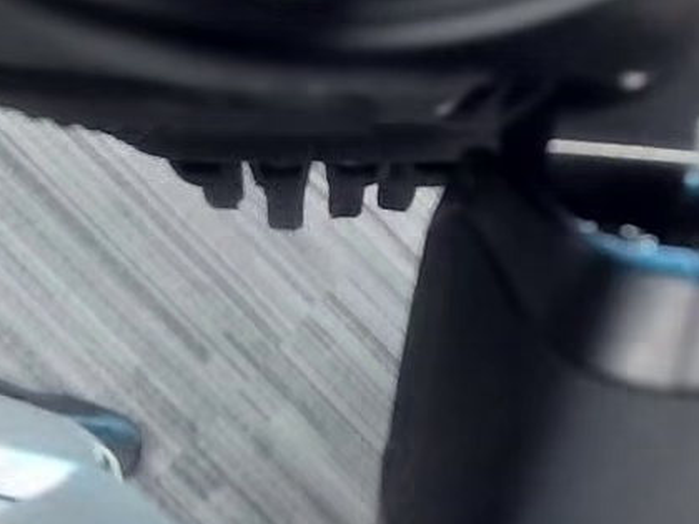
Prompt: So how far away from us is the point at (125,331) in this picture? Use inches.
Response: approximately 21.0 in

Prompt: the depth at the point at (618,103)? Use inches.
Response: approximately 2.1 in

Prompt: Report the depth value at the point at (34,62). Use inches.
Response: approximately 1.8 in

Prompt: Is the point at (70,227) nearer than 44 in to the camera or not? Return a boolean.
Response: true

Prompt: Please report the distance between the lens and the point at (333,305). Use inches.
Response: approximately 24.9 in

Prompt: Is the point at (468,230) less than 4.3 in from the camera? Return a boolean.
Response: true

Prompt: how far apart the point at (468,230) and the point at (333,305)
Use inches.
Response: approximately 22.9 in

